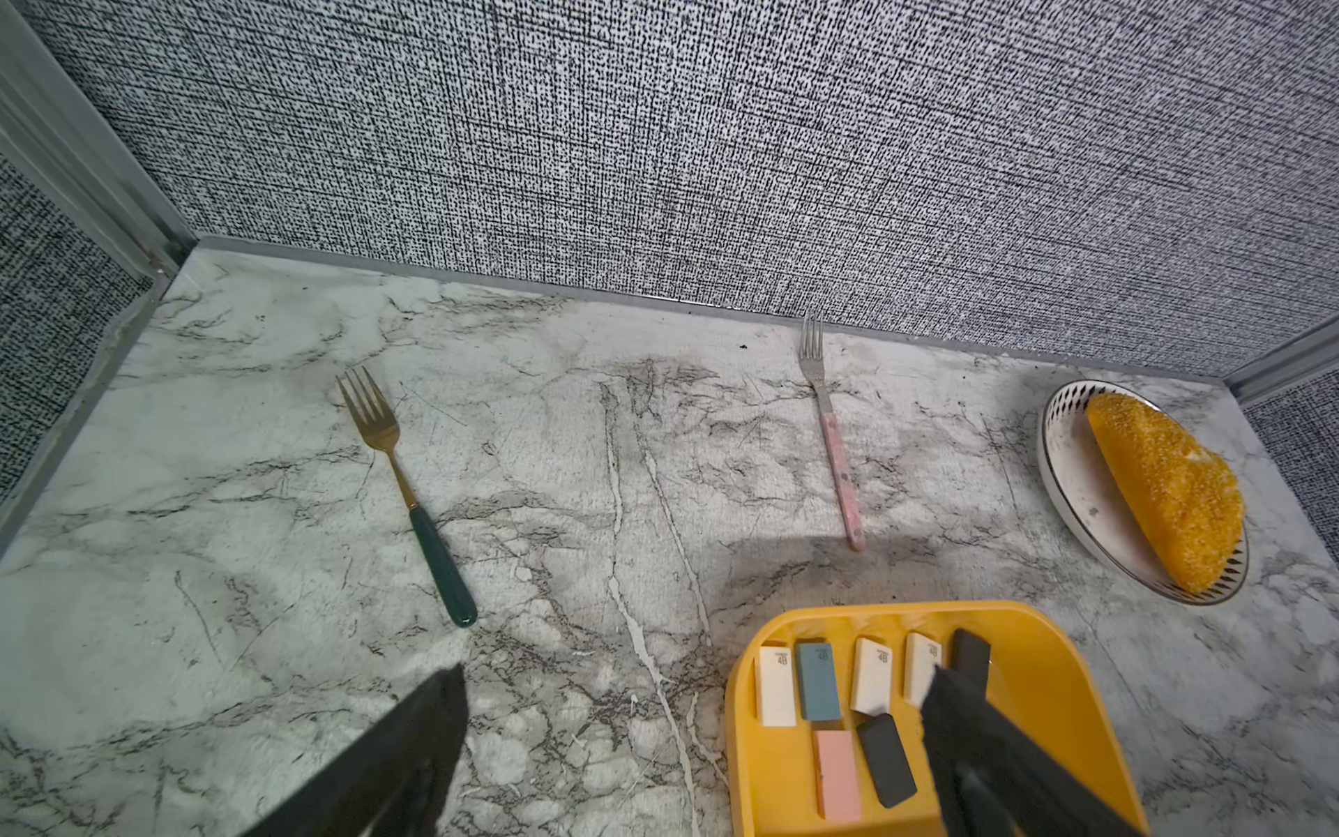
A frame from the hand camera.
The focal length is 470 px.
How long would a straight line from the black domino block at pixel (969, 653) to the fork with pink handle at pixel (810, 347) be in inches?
The 3D distance between the black domino block at pixel (969, 653) and the fork with pink handle at pixel (810, 347) comes to 10 inches.
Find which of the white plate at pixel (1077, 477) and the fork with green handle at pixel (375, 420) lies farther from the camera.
Of the white plate at pixel (1077, 477) and the fork with green handle at pixel (375, 420), the one farther from the camera is the white plate.
